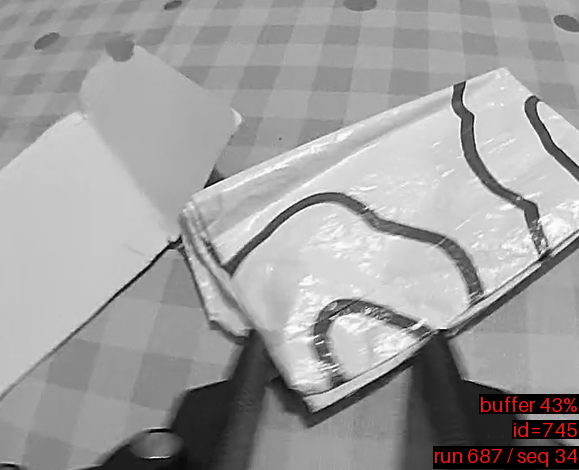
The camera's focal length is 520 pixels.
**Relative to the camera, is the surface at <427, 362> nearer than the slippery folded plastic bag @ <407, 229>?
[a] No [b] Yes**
b

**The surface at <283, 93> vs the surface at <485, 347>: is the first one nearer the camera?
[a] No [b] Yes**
a

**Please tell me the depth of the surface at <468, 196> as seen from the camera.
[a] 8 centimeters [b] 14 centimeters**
b

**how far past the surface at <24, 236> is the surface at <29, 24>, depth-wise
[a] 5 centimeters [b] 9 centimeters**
b

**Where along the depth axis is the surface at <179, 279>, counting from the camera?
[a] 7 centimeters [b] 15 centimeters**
b

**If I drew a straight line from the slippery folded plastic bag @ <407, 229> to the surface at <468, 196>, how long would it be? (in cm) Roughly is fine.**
2 centimeters.

